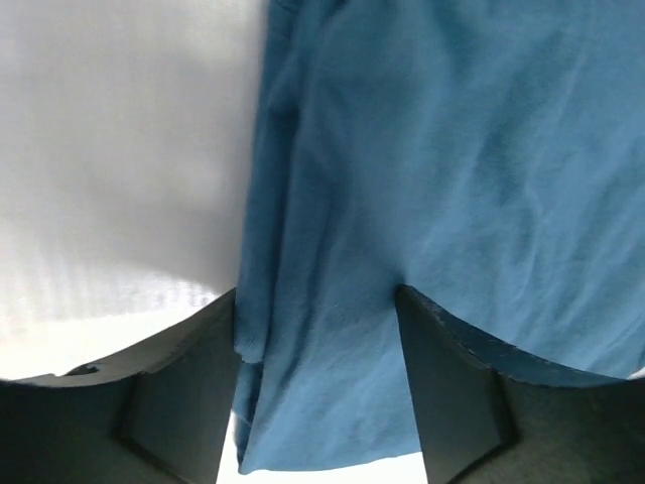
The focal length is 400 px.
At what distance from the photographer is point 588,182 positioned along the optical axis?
153 mm

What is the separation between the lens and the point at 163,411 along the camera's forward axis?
76 mm

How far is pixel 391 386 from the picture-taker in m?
0.17

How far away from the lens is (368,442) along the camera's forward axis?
0.639 feet

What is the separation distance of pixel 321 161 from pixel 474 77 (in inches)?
2.04

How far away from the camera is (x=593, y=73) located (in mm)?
128

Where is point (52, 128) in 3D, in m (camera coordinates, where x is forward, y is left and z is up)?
(0.099, 0.069, 0.030)

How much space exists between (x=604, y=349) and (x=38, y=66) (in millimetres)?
270

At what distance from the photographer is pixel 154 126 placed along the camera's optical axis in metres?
0.11

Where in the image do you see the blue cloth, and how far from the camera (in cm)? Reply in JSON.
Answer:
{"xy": [443, 151], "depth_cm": 12.5}

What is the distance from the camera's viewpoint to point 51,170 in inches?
4.10

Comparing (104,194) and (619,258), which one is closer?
(104,194)

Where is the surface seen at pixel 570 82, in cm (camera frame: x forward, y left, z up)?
(12.6, -7.9, 5.3)

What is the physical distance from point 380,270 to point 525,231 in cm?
6.1

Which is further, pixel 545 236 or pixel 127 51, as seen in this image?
pixel 545 236

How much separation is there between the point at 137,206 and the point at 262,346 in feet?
0.20

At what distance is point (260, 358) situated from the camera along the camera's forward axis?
0.467 ft
